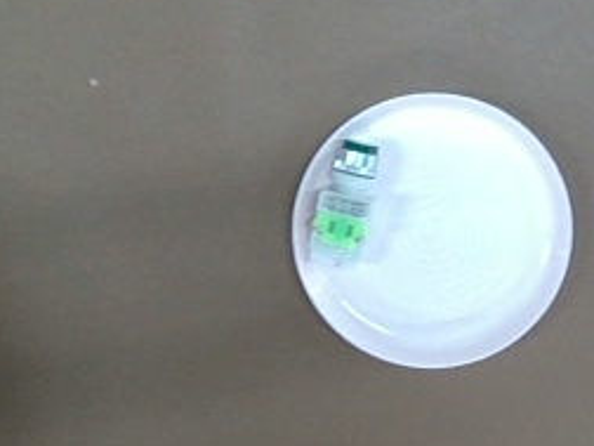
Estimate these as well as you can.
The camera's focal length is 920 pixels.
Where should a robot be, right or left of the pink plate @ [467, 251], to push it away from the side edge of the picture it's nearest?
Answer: Right.
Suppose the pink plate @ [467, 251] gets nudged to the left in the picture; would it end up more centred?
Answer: Yes.
